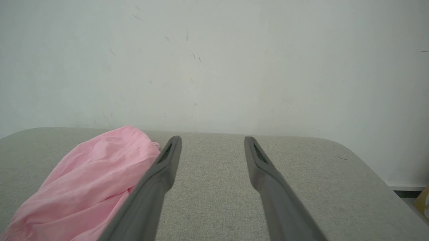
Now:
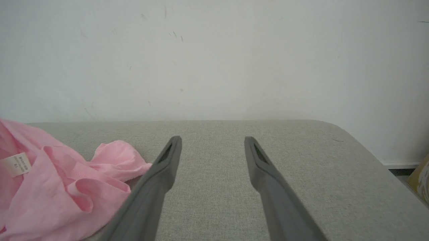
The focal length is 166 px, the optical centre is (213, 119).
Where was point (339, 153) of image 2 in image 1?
[343, 170]
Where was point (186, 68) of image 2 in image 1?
[201, 85]
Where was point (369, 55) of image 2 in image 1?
[372, 79]
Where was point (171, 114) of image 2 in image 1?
[183, 126]
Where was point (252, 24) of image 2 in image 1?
[264, 49]
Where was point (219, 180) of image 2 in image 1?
[231, 187]
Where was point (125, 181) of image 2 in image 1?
hidden
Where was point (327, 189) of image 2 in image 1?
[331, 202]
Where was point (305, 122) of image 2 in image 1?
[311, 140]
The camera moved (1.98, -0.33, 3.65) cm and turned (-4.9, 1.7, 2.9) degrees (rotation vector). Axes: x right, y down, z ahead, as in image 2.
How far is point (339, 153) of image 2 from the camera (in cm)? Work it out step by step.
Match in image 1: (343, 170)
Lens distortion: small
Corrected for the turn = (343, 170) rotated by (4.9, -1.7, -2.9) degrees = (335, 148)
Disparity in y = 148 - 153 = -5 px, too small to triangulate
Estimated depth ~ 32.3 cm
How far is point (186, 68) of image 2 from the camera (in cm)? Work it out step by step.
Match in image 1: (201, 85)
Lens distortion: small
Corrected for the turn = (201, 85) rotated by (4.9, -1.7, -2.9) degrees = (194, 71)
Disparity in x = 194 - 186 = 8 px, too small to triangulate
Estimated depth ~ 51.7 cm
